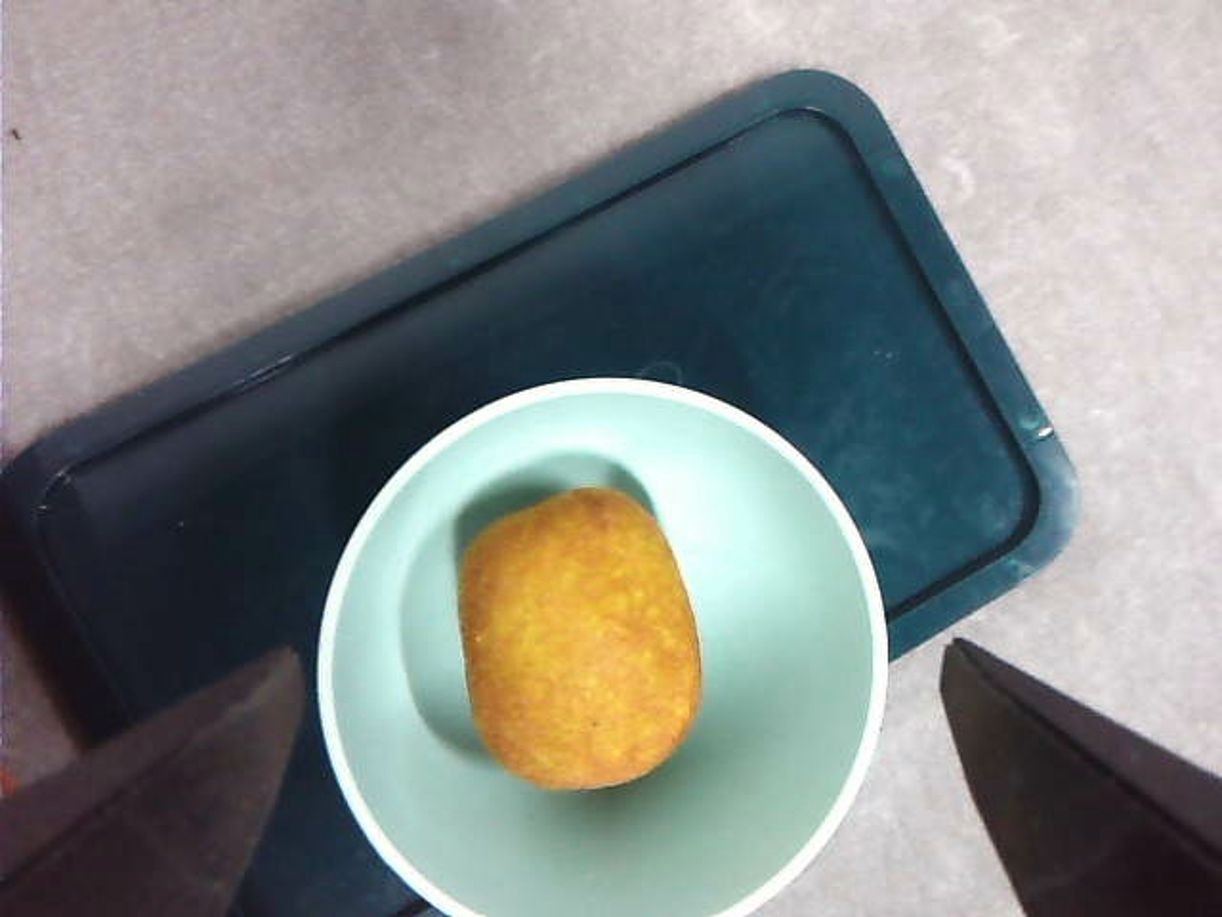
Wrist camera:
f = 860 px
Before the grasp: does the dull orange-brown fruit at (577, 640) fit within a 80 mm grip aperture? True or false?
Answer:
True.
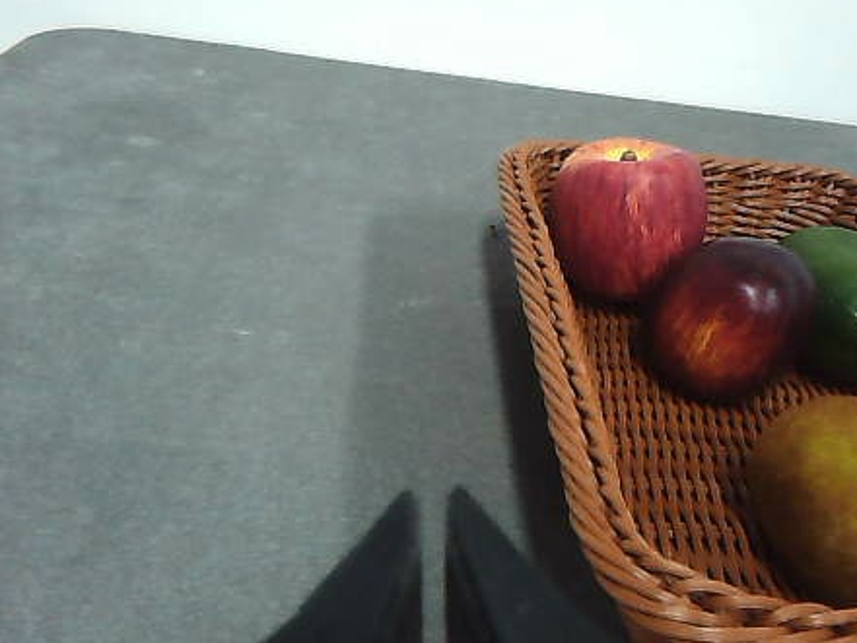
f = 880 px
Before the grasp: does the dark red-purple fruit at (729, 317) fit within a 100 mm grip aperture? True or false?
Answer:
True.
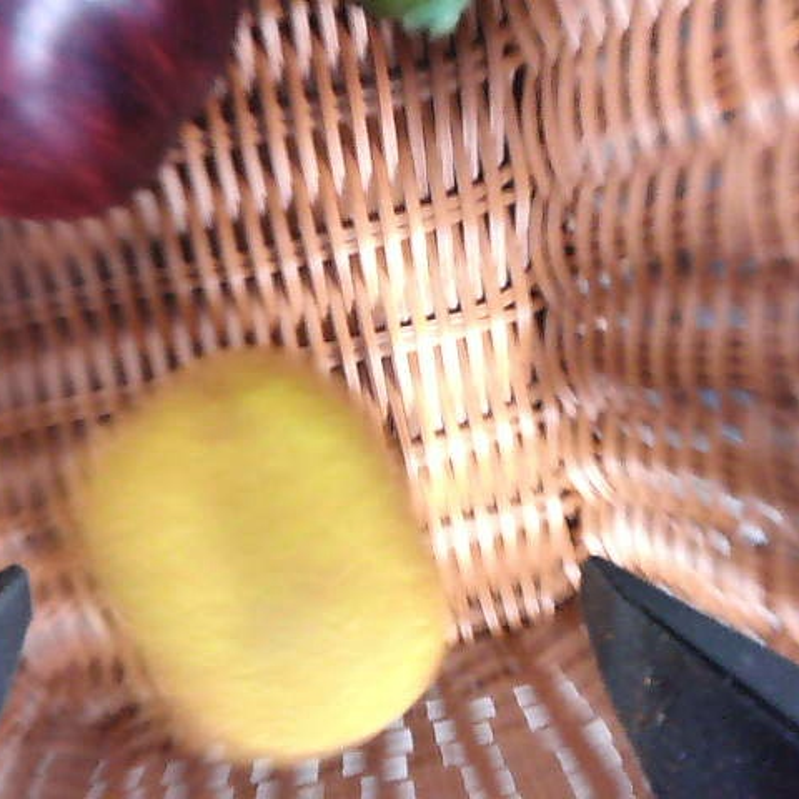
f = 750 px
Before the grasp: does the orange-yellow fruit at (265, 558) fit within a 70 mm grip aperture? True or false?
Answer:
True.
